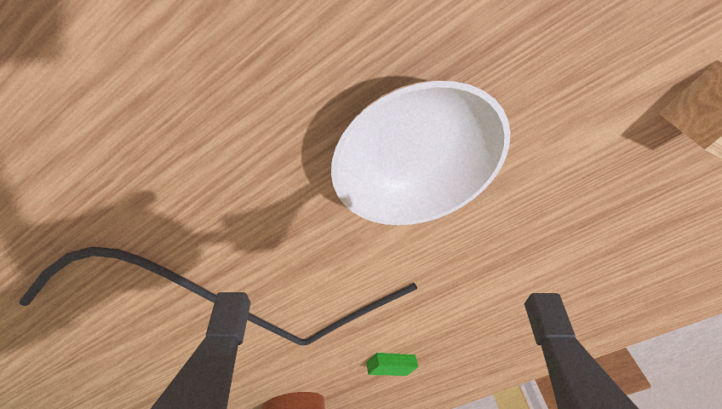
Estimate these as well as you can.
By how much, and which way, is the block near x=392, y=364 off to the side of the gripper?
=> Right: 0.025 m
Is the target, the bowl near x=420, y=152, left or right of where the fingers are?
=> Right
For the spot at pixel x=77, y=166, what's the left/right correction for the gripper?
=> Left: 0.151 m
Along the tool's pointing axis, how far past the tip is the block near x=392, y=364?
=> 0.084 m
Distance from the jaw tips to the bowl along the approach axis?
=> 0.105 m
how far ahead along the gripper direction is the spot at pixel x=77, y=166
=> 0.081 m
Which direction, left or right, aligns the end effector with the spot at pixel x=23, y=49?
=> Left
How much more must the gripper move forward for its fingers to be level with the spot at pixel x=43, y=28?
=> 0.088 m
